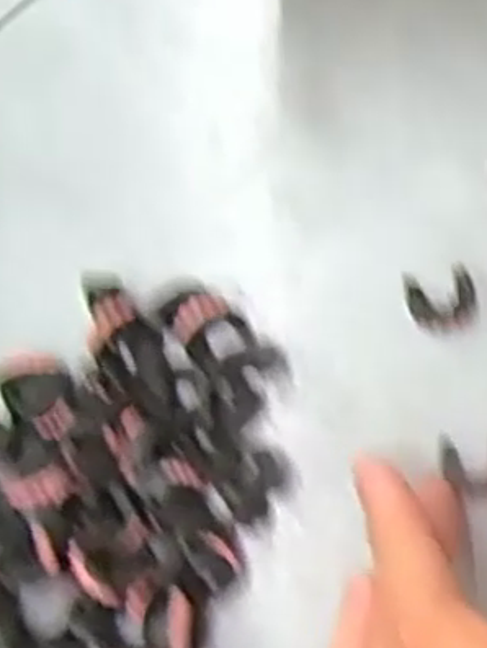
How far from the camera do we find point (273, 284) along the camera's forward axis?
0.254m

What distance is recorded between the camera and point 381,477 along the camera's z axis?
219 millimetres

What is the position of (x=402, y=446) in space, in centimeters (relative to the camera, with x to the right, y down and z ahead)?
(3.8, 2.9, 24.2)

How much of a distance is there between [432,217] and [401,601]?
9.3cm

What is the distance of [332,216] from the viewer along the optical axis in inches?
9.86

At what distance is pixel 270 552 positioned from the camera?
244mm

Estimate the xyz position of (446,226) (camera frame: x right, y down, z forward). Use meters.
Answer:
(0.049, -0.023, 0.244)

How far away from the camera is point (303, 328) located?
0.826 feet

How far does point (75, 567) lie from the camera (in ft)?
0.784

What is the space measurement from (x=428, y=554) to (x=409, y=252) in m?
0.076

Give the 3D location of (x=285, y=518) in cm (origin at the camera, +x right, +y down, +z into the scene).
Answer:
(1.0, 4.5, 24.5)

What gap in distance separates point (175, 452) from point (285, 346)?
3.6 centimetres

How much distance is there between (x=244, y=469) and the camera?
0.243 metres

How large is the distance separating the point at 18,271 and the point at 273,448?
7.9 centimetres

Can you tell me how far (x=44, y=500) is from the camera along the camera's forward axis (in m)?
0.248

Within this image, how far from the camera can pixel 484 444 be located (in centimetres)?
23.6

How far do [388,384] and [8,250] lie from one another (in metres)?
0.102

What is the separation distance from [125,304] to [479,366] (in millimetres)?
86
